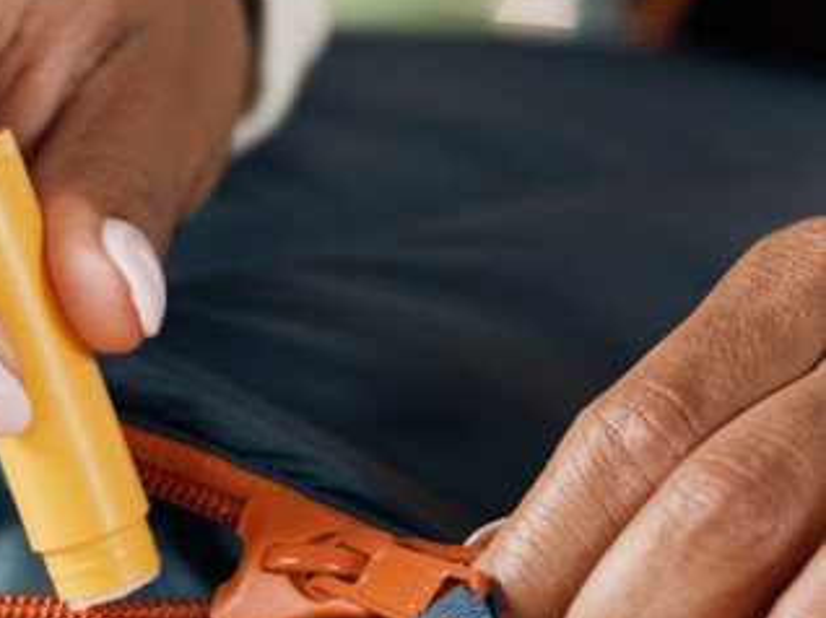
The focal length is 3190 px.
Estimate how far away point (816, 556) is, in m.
0.366
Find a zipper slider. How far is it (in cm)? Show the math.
Pixel: (331, 569)
Endpoints: (237, 569), (487, 577)
Span in the image = sqrt((487 - 237)^2 + (577 - 569)^2) = 250 px
Actual span: about 3.1 cm
Depth = focal length * actual span / span in the image = 3190 * 3.1 / 250 = 39.6 cm
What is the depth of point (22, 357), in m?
0.401
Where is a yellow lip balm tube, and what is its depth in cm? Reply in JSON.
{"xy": [58, 385], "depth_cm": 40.2}
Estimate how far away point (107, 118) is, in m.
0.460
